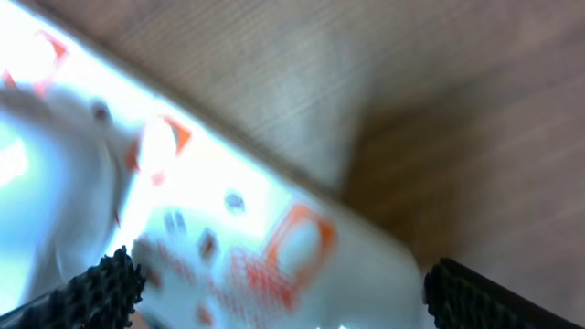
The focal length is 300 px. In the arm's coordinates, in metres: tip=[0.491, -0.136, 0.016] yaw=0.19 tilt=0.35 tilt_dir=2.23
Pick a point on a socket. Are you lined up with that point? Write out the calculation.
Socket: pixel (228, 210)
Spot straight below the gripper: (289, 272)
Offset right in the image ≈ -0.017 m
Offset up in the image ≈ 0.021 m
Image right, in the arm's axes = (cos(yaw), sin(yaw)) = (cos(0.19), sin(0.19)) = (0.982, 0.189)
Image up, in the arm's axes = (-sin(yaw), cos(yaw)) = (-0.189, 0.982)
Move = offset right × image right + offset up × image up = -0.017 × (0.982, 0.189) + 0.021 × (-0.189, 0.982) = (-0.021, 0.017) m
New position = tip + move = (0.491, -0.136) + (-0.021, 0.017) = (0.470, -0.119) m
Distance to move = √((-0.021)² + 0.017²) = 0.027 m
Lined up (within 0.02 m)? 0.027 ≥ 0.02, so no
